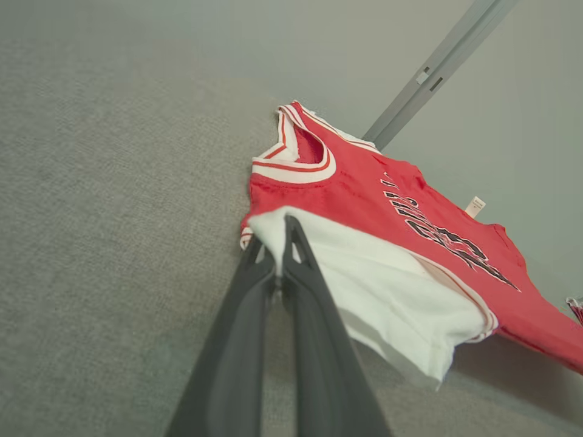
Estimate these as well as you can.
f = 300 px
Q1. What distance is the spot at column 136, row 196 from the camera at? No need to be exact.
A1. approximately 17 centimetres

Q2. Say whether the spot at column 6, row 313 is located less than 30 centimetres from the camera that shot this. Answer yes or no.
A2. yes

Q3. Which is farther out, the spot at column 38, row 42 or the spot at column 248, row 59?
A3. the spot at column 248, row 59

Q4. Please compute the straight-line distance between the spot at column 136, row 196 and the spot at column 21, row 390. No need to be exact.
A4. approximately 10 centimetres

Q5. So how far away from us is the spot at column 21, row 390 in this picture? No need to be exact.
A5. approximately 10 centimetres

